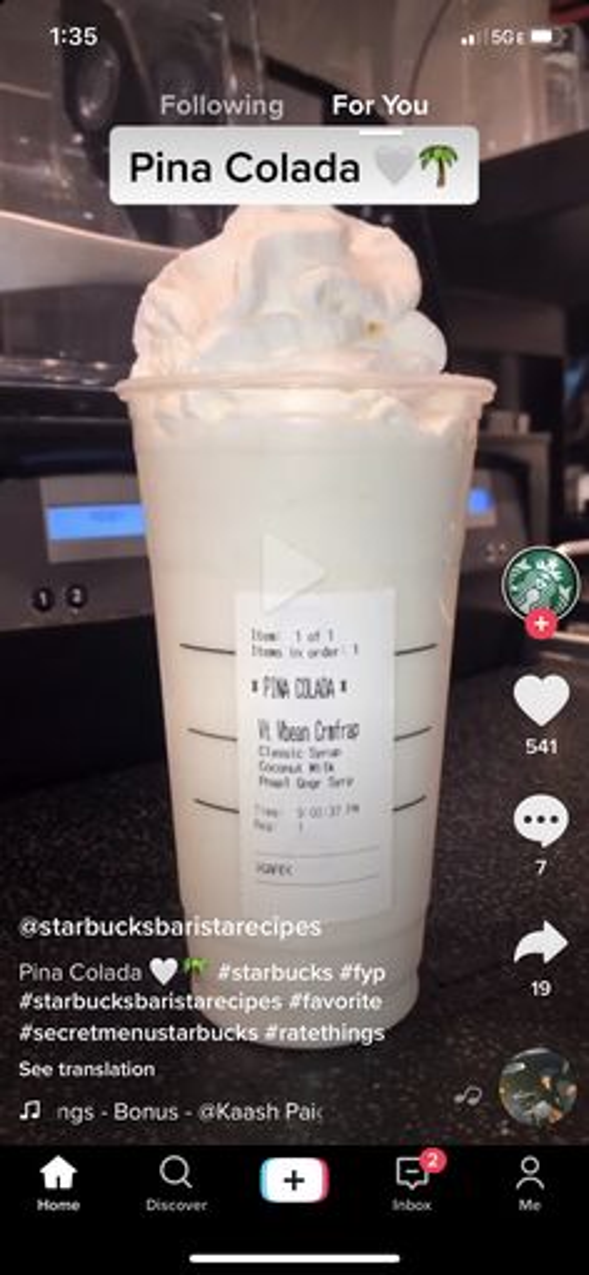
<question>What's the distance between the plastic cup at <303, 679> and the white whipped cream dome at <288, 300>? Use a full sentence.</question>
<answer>Between the plastic cup at <303, 679> and the white whipped cream dome at <288, 300>, the distance is 4.0 in.</answer>
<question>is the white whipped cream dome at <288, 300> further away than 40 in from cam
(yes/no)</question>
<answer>no</answer>
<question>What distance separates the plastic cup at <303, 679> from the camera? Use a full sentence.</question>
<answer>The plastic cup at <303, 679> is at a depth of 17.3 in.</answer>
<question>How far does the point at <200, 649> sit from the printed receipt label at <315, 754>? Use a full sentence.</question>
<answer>The straight-line distance between the printed receipt label at <315, 754> and the point at <200, 649> is 1.7 in.</answer>
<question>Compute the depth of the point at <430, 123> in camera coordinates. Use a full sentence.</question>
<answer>The z-distance from the camera to the point at <430, 123> is 18.6 in.</answer>
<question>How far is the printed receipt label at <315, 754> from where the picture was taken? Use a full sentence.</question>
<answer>The z-distance from the camera to the printed receipt label at <315, 754> is 17.5 in.</answer>
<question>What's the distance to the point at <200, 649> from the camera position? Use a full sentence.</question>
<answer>The depth at the point at <200, 649> is 17.7 in.</answer>
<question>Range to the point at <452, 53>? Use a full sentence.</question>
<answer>The distance from the camera to the point at <452, 53> comes out to 19.9 in.</answer>
